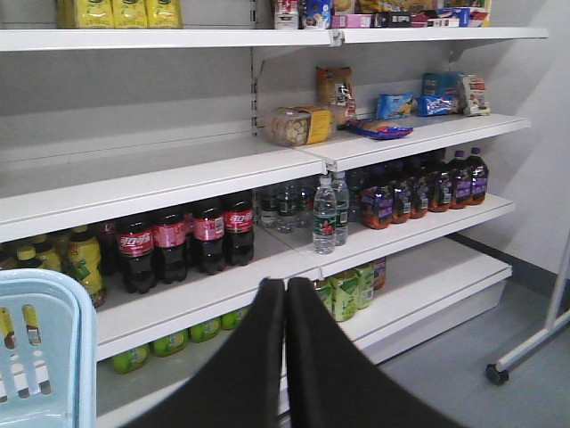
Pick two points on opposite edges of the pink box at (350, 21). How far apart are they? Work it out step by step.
True size ≈ 9.7 cm
Edges: (331, 21), (370, 21)
Apparent size = 370 - 331 = 39 px
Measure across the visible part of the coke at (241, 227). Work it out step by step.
True size ≈ 6.9 cm
Edges: (225, 228), (252, 227)
Apparent size = sqrt((252 - 225)^2 + (228 - 227)^2) = 27 px
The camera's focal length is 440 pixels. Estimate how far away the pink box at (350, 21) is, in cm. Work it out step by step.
Depth = focal length * true size / apparent size = 440 * 9.7 / 39 = 109.4 cm
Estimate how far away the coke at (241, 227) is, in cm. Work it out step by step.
Depth = focal length * true size / apparent size = 440 * 6.9 / 27 = 112.4 cm
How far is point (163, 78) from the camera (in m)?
1.128
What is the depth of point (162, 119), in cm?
115.7
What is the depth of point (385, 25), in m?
1.072
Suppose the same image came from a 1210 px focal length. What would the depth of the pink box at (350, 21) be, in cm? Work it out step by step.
Depth = focal length * true size / apparent size = 1210 * 9.7 / 39 = 300.9 cm
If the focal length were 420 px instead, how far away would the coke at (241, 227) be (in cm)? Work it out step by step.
Depth = focal length * true size / apparent size = 420 * 6.9 / 27 = 107.3 cm
